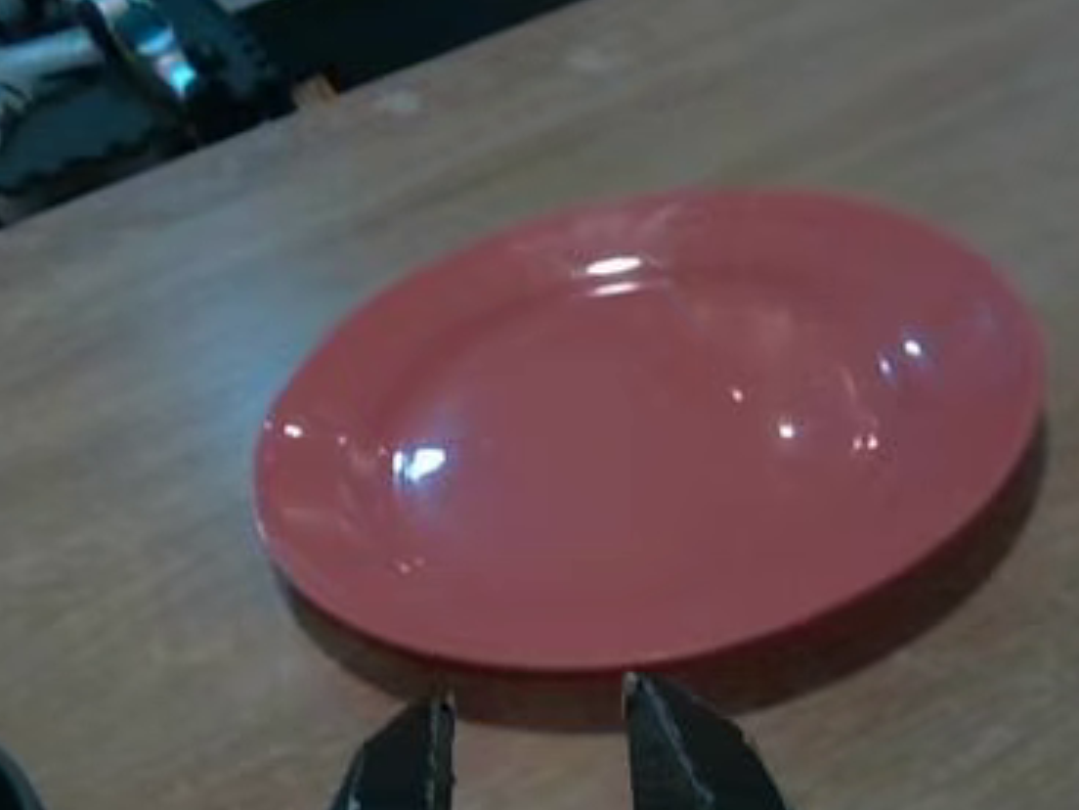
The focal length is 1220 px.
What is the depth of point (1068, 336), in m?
0.335
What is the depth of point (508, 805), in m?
0.264
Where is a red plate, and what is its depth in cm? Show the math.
Position in the image: (652, 429)
Edge pixels: (258, 501), (1043, 359)
Size in the image = sqrt((1043 - 258)**2 + (501 - 359)**2) = 798 px
Real size ~ 20.9 cm
Distance from the camera = focal length * real size / size in the image = 1220 * 20.9 / 798 = 32.0 cm
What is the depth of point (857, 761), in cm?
24.9
